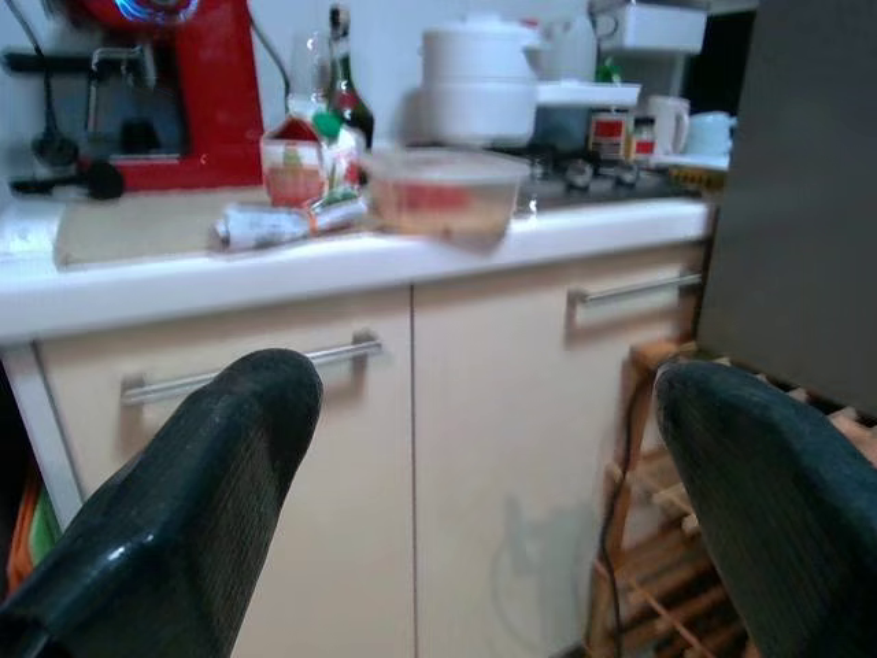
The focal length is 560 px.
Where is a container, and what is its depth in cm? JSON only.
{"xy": [428, 191], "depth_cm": 46.0}
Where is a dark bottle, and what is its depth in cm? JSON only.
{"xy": [343, 96], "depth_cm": 85.7}
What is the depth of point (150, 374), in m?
0.418
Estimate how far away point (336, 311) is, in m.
0.474
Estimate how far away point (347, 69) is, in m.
0.866
